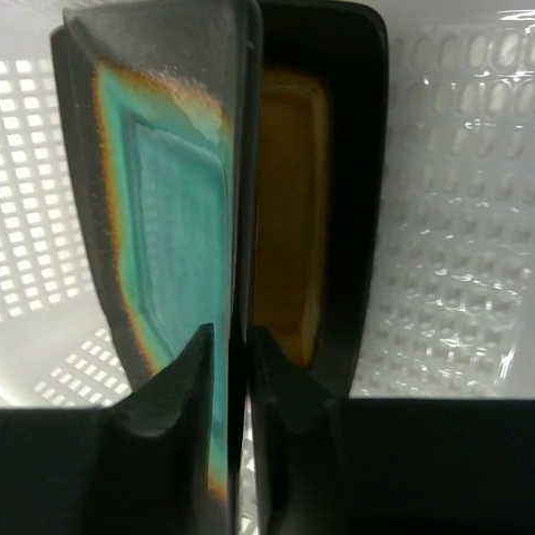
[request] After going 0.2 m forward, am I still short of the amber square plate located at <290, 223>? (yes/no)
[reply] No
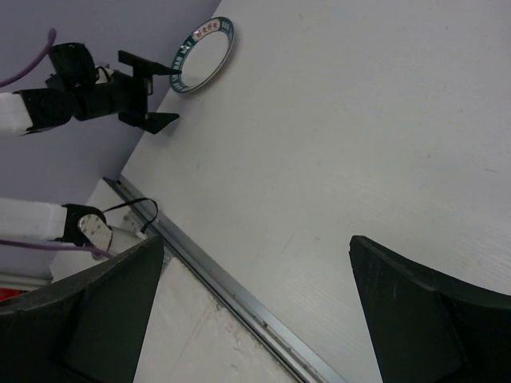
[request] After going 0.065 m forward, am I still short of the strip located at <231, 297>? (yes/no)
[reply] Yes
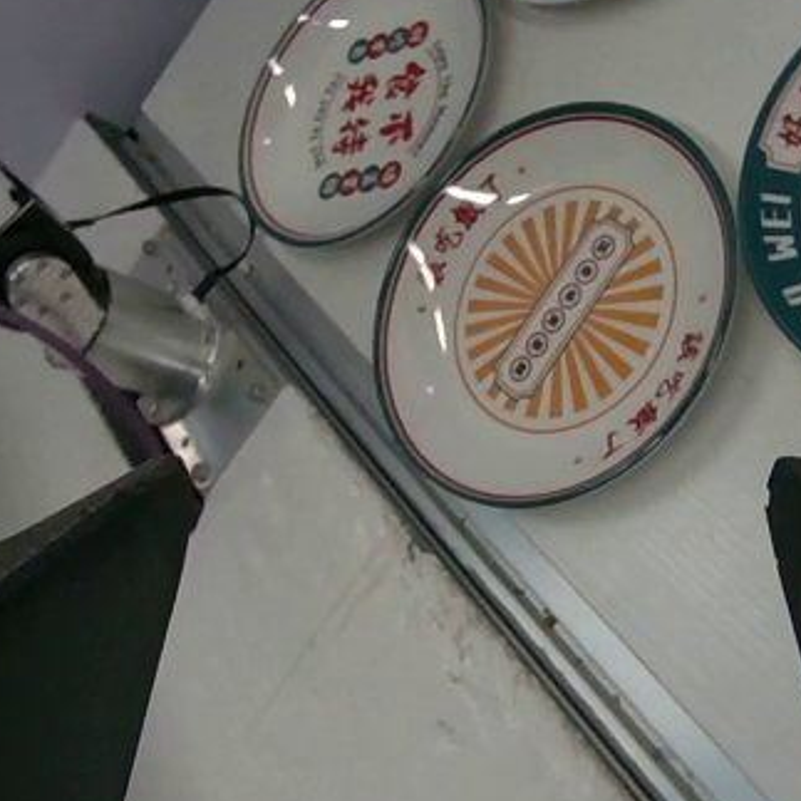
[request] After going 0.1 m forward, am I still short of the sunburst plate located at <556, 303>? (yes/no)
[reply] Yes
